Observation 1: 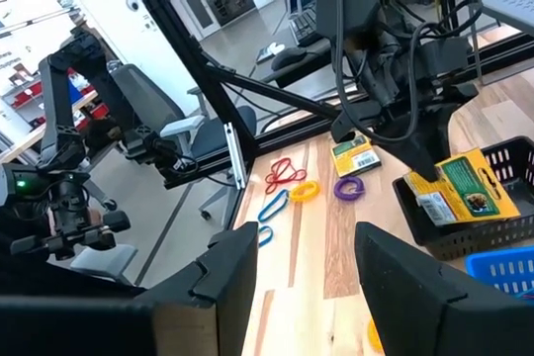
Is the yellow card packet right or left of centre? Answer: Right.
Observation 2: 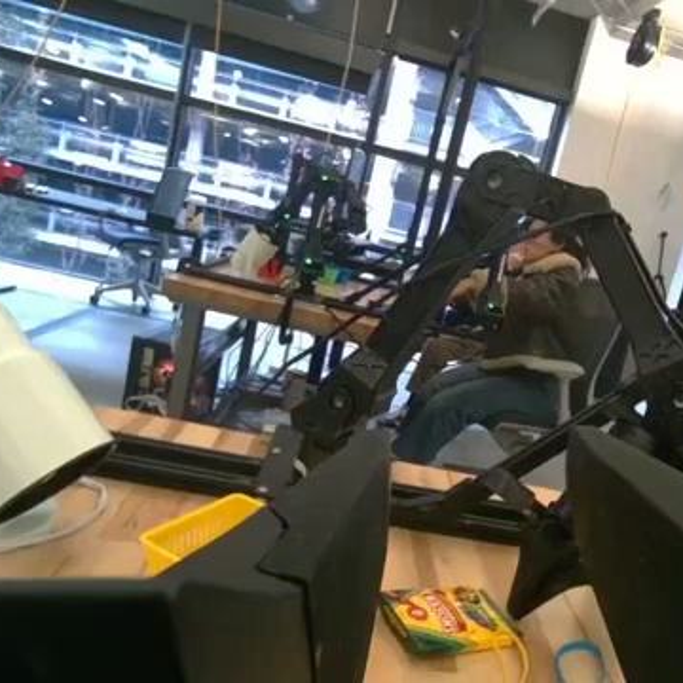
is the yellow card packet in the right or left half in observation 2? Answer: Right.
